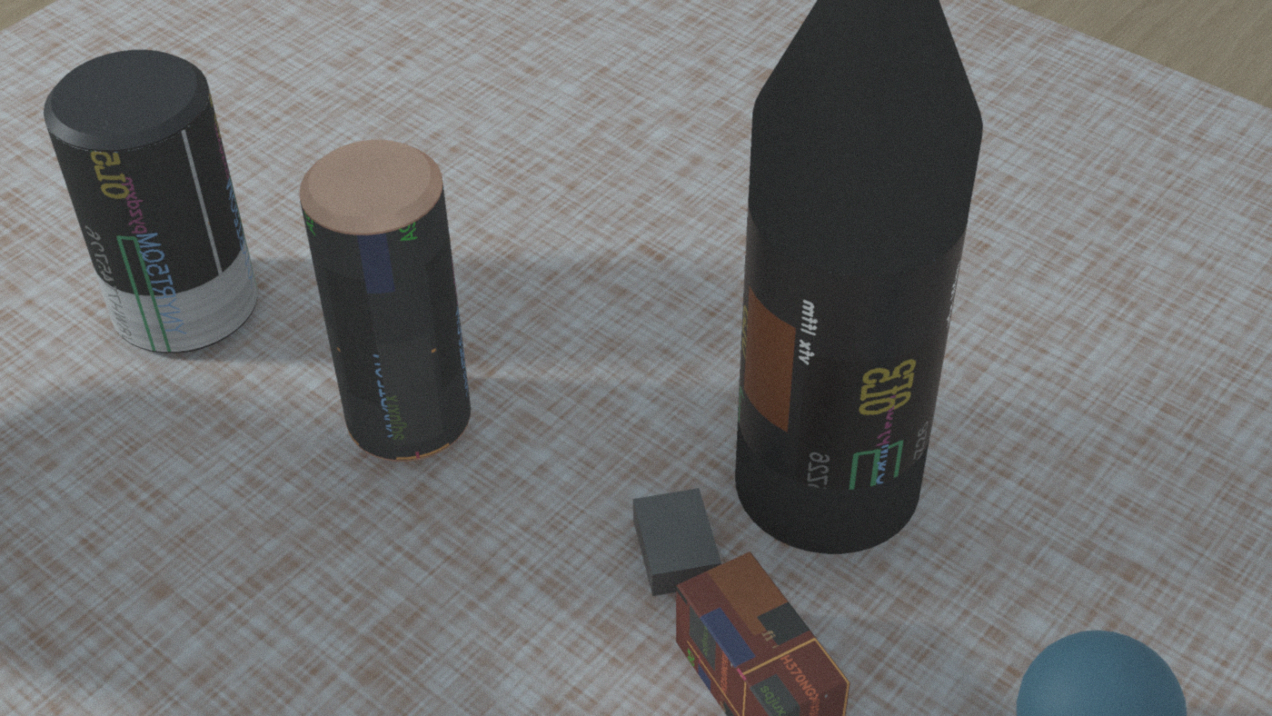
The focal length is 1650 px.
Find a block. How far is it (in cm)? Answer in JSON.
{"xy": [674, 538], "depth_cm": 64.2}
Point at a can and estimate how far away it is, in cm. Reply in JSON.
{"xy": [388, 296], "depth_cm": 61.7}
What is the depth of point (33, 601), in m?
0.642
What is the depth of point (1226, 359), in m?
0.725
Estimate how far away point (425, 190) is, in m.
0.604
